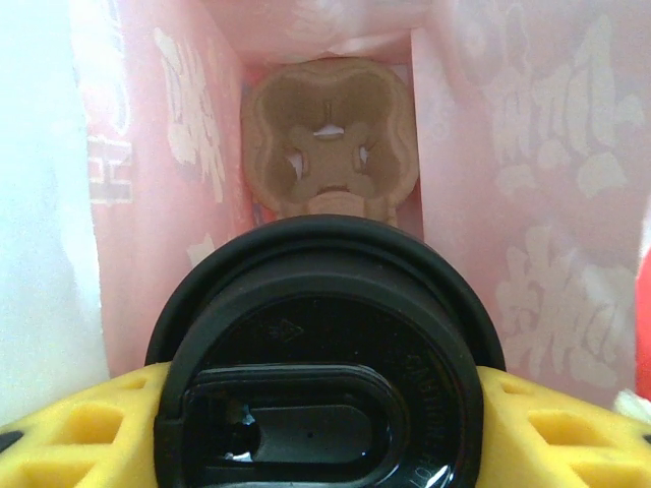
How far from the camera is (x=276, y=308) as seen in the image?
0.078 m

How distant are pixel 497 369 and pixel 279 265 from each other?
0.188 feet

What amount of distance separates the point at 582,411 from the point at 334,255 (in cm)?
5.5

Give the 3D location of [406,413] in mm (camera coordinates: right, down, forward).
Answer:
(15, 34, 79)

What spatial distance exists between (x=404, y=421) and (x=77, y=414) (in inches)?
2.39

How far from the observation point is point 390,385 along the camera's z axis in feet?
0.259

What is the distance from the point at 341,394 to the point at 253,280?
2.9 cm

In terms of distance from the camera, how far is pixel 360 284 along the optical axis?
77 mm

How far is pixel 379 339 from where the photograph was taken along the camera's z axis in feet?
0.259

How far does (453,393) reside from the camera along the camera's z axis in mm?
78

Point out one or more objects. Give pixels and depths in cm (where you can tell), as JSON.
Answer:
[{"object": "takeout coffee", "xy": [323, 336], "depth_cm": 7.9}, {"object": "cardboard tray", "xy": [331, 132]}]

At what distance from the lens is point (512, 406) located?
0.239ft

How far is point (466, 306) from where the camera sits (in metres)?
0.093

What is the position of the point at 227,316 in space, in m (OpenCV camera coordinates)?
(-0.020, 0.014, 0.076)

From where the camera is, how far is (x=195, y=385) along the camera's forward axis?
0.247 ft
